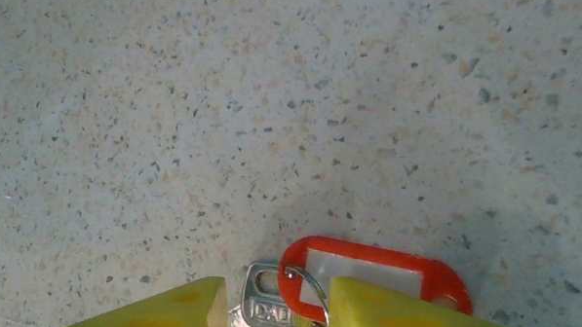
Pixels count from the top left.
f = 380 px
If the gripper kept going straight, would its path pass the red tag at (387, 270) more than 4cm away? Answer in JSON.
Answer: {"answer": false}
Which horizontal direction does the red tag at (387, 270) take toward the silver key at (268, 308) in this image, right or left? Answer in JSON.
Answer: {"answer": "left"}
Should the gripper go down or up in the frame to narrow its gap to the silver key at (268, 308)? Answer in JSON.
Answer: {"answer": "down"}
